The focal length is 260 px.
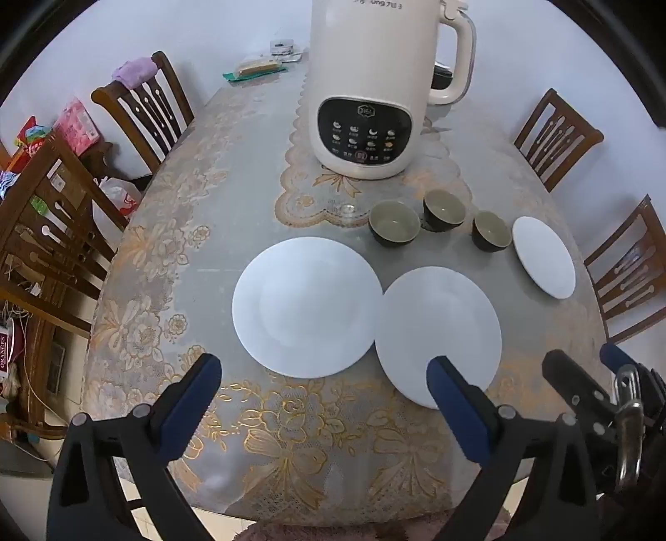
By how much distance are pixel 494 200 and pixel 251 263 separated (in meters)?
0.39

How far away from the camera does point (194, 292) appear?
266mm

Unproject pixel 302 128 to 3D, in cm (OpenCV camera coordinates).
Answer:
(-3.7, -29.3, 41.7)

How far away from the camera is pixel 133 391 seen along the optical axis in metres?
0.21

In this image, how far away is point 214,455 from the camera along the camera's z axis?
188mm

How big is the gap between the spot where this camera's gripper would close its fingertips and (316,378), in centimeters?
9.8

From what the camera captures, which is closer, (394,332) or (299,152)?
(394,332)

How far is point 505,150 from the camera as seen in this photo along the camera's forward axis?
1.405 feet

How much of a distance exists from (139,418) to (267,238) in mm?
260

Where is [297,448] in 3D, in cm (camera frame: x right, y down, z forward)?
(-2.2, 14.9, 19.6)

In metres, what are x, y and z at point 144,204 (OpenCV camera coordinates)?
(-0.299, -0.134, 0.338)

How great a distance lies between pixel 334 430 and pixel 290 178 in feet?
1.07

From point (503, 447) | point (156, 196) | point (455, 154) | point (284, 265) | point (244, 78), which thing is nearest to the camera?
point (503, 447)

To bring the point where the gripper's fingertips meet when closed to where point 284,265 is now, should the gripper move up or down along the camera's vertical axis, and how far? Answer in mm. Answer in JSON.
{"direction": "up", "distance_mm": 54}

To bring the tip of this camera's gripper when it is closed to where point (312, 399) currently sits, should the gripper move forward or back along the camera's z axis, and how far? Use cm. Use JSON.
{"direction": "forward", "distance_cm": 8.7}

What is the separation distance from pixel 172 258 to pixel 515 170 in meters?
0.66

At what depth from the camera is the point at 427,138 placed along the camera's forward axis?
0.41 m

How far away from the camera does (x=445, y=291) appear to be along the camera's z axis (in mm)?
256

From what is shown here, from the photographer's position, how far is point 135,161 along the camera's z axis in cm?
120.5

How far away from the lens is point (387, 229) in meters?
0.29

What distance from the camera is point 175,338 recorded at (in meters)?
0.24

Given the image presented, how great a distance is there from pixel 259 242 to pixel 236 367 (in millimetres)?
146

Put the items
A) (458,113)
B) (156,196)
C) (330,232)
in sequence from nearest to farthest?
(330,232)
(156,196)
(458,113)

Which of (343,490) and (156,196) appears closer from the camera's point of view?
(343,490)

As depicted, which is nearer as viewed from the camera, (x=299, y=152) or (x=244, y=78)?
(x=299, y=152)

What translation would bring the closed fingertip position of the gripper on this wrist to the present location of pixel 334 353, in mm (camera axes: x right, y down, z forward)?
(12, 29, 98)

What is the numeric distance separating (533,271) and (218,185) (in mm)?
488
